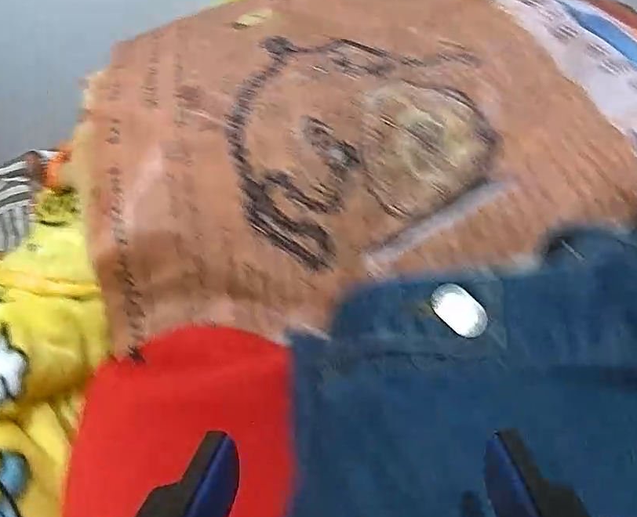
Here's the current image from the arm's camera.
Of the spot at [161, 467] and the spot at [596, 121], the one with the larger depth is the spot at [596, 121].
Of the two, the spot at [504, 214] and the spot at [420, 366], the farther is the spot at [504, 214].
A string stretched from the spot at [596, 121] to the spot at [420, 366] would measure 27.1 cm.
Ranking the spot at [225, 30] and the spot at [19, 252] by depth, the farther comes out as the spot at [225, 30].
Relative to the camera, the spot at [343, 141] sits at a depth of 34.1 cm.
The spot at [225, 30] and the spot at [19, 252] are 24.8 cm apart.
